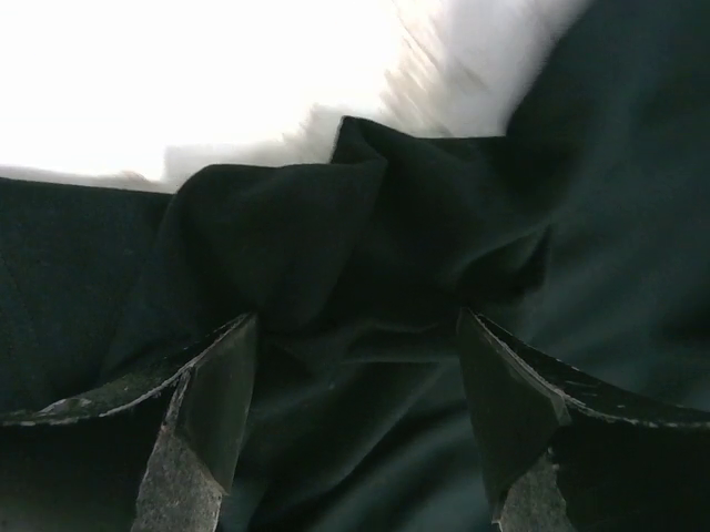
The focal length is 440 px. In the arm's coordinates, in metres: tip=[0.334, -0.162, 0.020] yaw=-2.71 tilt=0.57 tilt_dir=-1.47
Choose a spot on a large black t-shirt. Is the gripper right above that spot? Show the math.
Large black t-shirt: at (563, 226)
Where the gripper would land: (356, 321)
Error right in the image ≈ 0.075 m
Error up in the image ≈ 0.029 m
Image right, in the arm's axes = (cos(yaw), sin(yaw)) = (cos(-2.71), sin(-2.71)) = (-0.908, -0.418)
Image up, in the arm's axes = (-sin(yaw), cos(yaw)) = (0.418, -0.908)
Move = error right × image right + error up × image up = 0.075 × (-0.908, -0.418) + 0.029 × (0.418, -0.908) = (-0.056, -0.058) m
Goal = tip + move = (0.334, -0.162) + (-0.056, -0.058) = (0.278, -0.220) m
Length of the move = √((-0.056)² + (-0.058)²) = 0.081 m
Lined up (within 0.02 m)? 0.081 ≥ 0.02, so no
